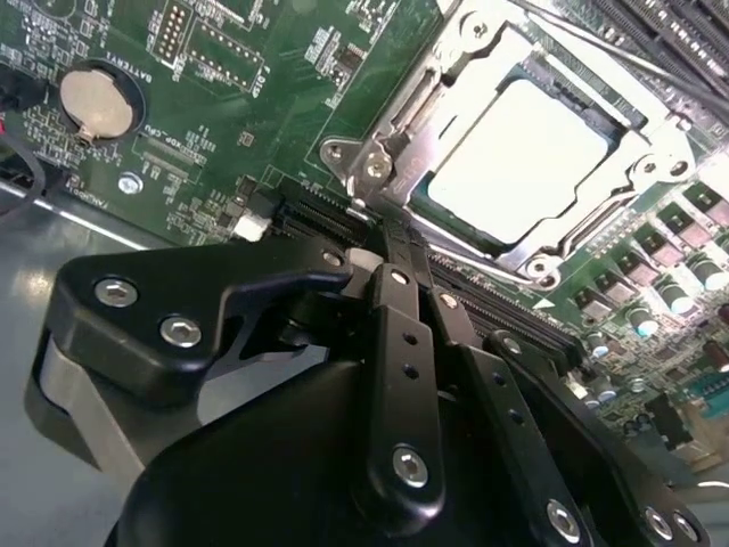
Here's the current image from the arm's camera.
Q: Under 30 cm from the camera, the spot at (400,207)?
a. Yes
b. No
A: a. Yes
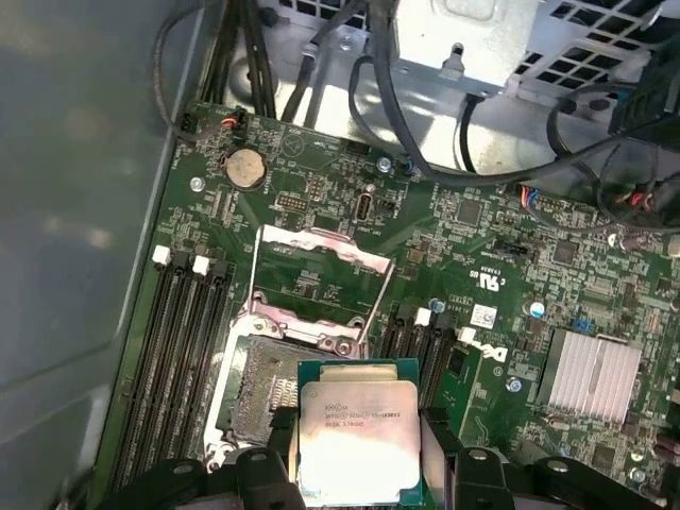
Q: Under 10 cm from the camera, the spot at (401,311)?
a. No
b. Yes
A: a. No
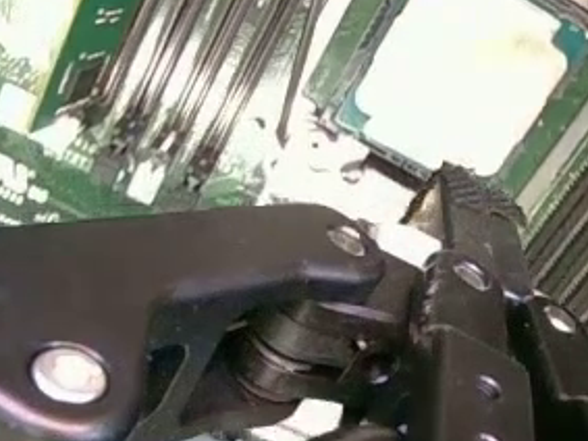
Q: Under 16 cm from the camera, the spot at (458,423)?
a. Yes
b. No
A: a. Yes
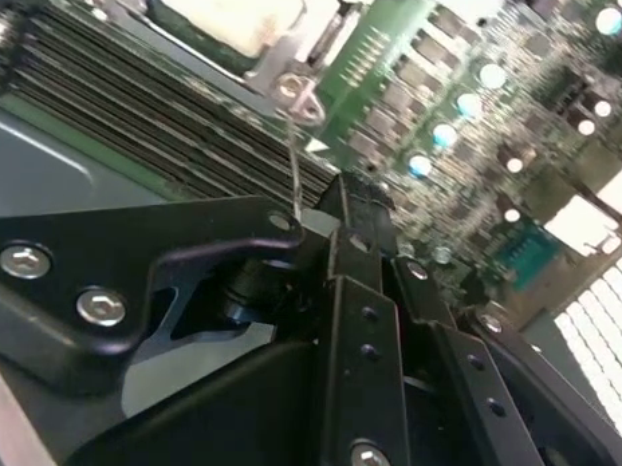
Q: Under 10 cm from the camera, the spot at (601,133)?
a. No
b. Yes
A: a. No
